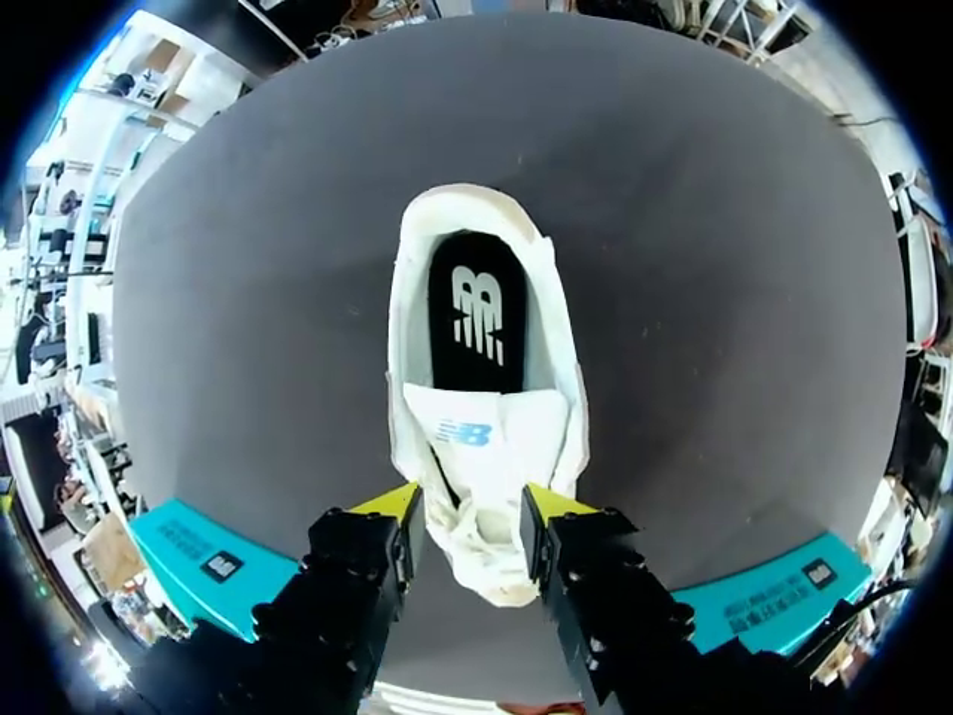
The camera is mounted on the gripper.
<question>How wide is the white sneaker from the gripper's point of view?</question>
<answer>8.9cm</answer>
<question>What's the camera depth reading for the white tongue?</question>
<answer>13.5cm</answer>
